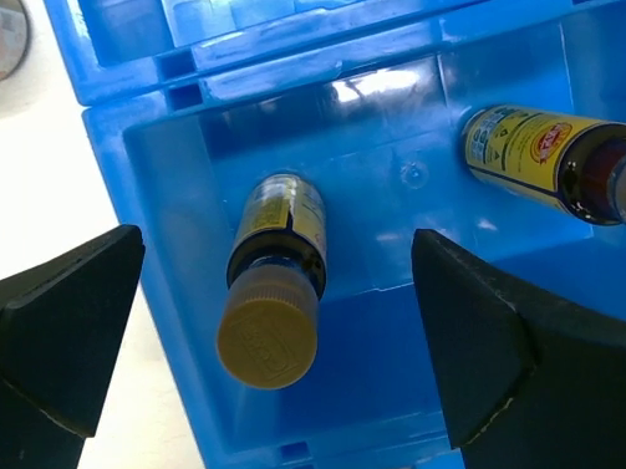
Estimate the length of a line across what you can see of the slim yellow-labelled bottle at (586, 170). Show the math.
Actual size ≈ 3.4 cm
Edges: (575, 215), (600, 121)
Apparent size = √((600 − 575)² + (215 − 121)²) = 97 px
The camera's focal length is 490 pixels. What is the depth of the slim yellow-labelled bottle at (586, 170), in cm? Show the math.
Distance = focal length × actual size / apparent size = 490 × 3.4 / 97 = 17.2 cm
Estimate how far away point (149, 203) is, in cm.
17.5
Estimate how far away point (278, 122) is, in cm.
27.3
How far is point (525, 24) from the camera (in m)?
0.157
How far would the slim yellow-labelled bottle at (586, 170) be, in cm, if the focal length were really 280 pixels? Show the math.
Distance = focal length × actual size / apparent size = 280 × 3.4 / 97 = 9.8 cm
